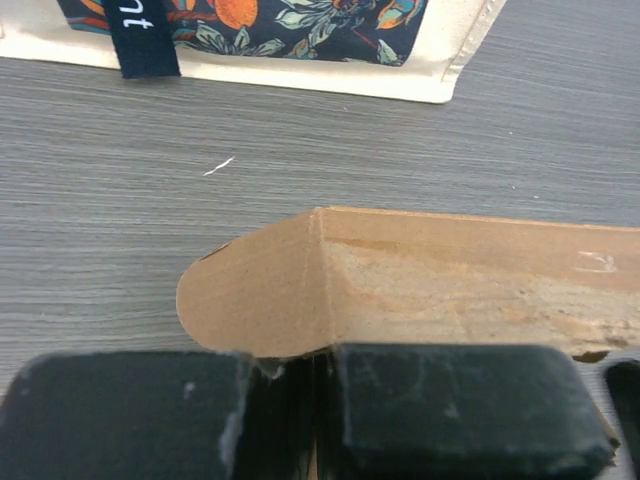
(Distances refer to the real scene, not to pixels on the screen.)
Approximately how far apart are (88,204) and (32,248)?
0.038 meters

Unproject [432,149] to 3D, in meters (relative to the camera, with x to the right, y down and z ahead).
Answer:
(0.090, -0.075, 0.318)

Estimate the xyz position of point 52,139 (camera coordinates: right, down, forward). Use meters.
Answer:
(-0.168, -0.064, 0.244)

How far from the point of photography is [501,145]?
1.111ft

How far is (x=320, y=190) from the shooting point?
0.277 m

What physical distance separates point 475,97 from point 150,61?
0.271 meters

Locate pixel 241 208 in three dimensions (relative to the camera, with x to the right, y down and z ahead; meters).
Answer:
(-0.052, -0.022, 0.257)

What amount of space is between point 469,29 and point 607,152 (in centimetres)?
19.8

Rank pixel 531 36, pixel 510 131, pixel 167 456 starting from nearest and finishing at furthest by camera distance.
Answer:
pixel 167 456 → pixel 510 131 → pixel 531 36

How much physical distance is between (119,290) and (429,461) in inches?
8.95

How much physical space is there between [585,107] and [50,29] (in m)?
0.460

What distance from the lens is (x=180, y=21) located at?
0.787 feet

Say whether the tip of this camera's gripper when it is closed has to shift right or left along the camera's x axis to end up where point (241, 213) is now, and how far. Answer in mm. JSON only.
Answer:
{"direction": "left", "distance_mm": 48}

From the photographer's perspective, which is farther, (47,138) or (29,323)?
(47,138)

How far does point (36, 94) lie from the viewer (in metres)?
0.252

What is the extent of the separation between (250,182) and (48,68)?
6.12 inches

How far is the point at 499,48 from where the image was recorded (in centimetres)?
38.9

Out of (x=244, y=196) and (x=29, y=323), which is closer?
(x=29, y=323)

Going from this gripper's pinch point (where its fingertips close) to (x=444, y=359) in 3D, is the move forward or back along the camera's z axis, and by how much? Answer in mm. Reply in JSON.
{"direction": "back", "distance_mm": 115}

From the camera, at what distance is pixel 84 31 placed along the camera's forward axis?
250 millimetres

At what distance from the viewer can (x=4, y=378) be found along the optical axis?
192 mm

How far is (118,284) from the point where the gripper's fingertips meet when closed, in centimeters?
13.3

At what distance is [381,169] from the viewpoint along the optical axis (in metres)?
0.297

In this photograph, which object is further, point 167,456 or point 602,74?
point 602,74

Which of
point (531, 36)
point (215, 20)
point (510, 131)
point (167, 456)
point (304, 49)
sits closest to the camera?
point (167, 456)

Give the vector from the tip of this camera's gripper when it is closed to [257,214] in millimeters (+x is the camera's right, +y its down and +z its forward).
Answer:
(-38, -36, 109)

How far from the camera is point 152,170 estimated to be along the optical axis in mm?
252
